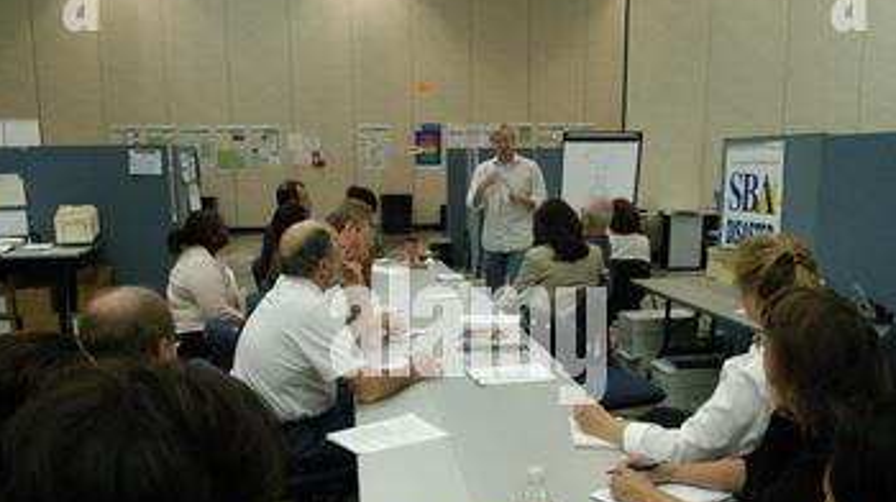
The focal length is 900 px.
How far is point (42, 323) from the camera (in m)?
6.908
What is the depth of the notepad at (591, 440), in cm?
234.5
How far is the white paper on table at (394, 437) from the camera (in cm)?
242.0
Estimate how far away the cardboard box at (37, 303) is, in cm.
684.4
